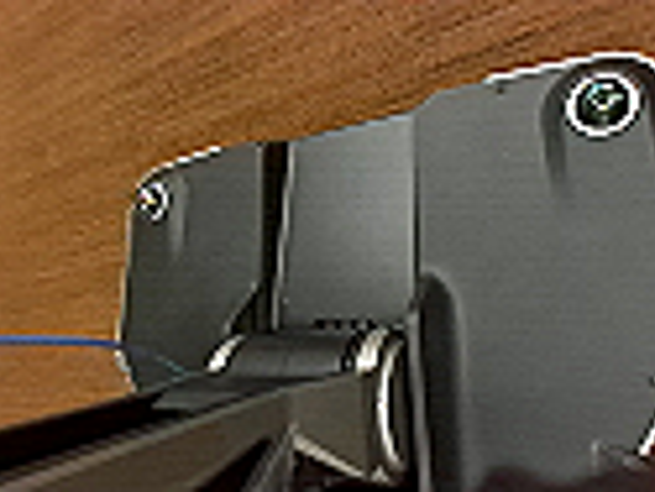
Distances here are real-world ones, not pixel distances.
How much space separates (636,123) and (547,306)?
16.8 centimetres

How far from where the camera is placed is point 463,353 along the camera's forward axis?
15.82 inches

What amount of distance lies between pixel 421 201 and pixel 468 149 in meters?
0.066

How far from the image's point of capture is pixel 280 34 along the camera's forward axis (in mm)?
842

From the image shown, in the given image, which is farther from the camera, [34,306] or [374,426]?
[34,306]

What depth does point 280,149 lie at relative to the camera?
0.584m

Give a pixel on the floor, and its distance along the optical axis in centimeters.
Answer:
(128, 91), 104.6 centimeters

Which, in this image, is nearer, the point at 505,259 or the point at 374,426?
the point at 374,426

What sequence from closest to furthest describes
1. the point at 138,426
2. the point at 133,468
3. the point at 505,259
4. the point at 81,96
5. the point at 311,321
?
the point at 133,468 → the point at 138,426 → the point at 505,259 → the point at 311,321 → the point at 81,96

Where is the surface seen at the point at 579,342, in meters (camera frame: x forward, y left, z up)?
(0.368, -0.204, -0.079)

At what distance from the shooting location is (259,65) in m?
0.866

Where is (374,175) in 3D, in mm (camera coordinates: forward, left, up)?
(519, -52, 78)

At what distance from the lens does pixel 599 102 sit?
37.6 cm

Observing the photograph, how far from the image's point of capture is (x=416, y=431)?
0.380m

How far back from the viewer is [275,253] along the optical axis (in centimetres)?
55.6

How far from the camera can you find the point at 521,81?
42.6 cm

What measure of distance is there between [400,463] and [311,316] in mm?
204

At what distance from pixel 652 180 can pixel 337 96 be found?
0.515m
